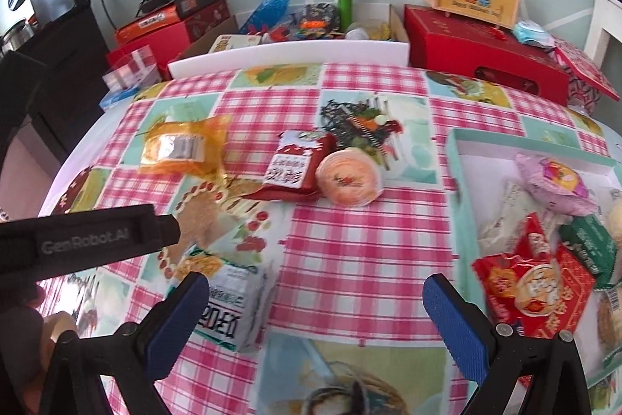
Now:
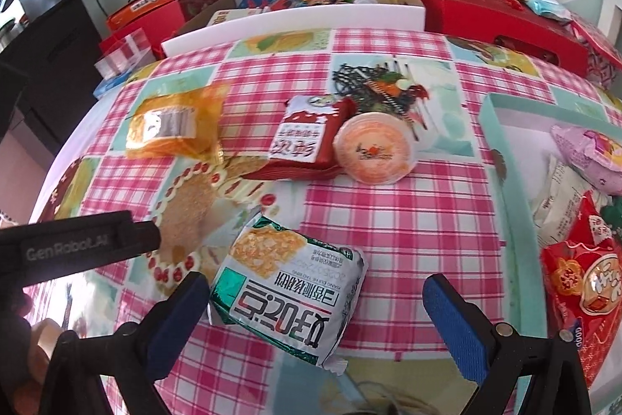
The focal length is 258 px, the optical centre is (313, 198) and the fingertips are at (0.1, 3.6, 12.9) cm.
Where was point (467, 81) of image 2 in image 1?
[439, 115]
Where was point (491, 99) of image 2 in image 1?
[454, 133]
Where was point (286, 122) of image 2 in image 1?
[279, 153]
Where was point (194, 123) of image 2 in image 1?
[203, 149]
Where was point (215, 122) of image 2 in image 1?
[220, 149]
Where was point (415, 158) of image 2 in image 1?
[382, 186]
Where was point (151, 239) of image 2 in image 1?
[171, 235]
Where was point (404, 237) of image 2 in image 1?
[369, 249]
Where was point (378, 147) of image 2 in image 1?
[351, 177]
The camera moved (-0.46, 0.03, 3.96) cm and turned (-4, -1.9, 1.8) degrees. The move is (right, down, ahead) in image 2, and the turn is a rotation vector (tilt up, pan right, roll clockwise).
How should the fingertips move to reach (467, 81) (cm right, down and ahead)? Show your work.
Same point in image 1: (439, 115)
Lens distortion: too large to triangulate
Depth by eye ≈ 19.2 cm
Right of the camera ≈ 14.4 cm
Down from the camera ≈ -11.0 cm
From the fingertips = (right, down, depth) − fingertips = (14.4, -11.0, 19.2) − (0.1, 3.6, 12.9) = (14.3, -14.6, 6.3) cm
If I closed now, would that point be between the fingertips? no
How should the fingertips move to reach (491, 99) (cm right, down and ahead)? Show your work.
Same point in image 1: (454, 133)
Lens distortion: too large to triangulate
Depth by eye ≈ 15.2 cm
Right of the camera ≈ 13.6 cm
Down from the camera ≈ -7.6 cm
From the fingertips = (right, down, depth) − fingertips = (13.6, -7.6, 15.2) − (0.1, 3.6, 12.9) = (13.5, -11.2, 2.3) cm
If I closed now, would that point be between the fingertips? no
